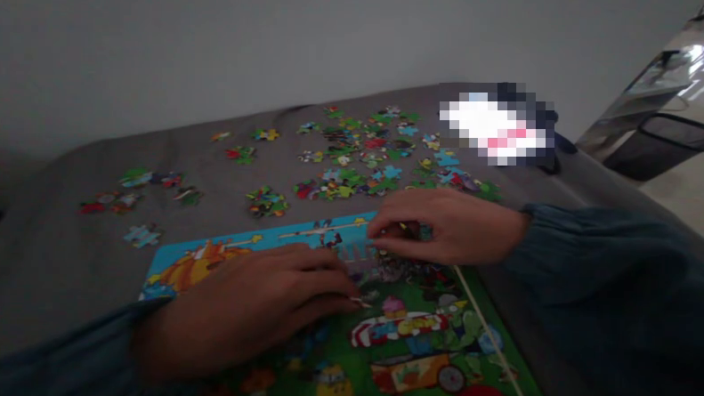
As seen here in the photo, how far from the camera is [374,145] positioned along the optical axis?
0.389m

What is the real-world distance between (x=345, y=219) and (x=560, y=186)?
25.3 cm

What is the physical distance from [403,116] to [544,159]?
0.212 metres

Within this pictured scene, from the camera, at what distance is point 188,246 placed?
32.1 centimetres

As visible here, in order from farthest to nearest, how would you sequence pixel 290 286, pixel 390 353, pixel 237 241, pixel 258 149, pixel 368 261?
pixel 258 149
pixel 237 241
pixel 368 261
pixel 390 353
pixel 290 286

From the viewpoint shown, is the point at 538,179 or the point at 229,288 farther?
the point at 538,179

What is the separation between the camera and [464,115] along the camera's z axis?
1.269 ft

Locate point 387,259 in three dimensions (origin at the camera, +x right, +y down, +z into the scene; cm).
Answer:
(3.5, 7.8, 28.5)

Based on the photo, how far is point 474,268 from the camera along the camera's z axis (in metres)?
0.274

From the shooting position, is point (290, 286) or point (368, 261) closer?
point (290, 286)

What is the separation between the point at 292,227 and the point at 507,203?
9.54 inches

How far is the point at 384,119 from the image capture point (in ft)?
1.389

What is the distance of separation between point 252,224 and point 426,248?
0.653 feet

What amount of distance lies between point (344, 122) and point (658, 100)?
55.39 inches

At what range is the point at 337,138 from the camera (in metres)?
0.407

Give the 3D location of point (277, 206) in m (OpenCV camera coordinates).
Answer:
(-0.084, 0.012, 0.341)

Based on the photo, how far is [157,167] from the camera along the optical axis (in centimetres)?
39.8

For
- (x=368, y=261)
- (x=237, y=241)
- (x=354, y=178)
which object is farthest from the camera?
(x=354, y=178)

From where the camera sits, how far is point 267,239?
31.8 centimetres

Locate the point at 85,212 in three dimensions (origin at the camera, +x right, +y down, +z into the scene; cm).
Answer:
(-30.5, 2.0, 36.1)

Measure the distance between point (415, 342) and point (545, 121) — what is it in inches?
13.12

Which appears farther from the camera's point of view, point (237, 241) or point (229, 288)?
point (237, 241)

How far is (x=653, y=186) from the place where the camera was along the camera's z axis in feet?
3.579
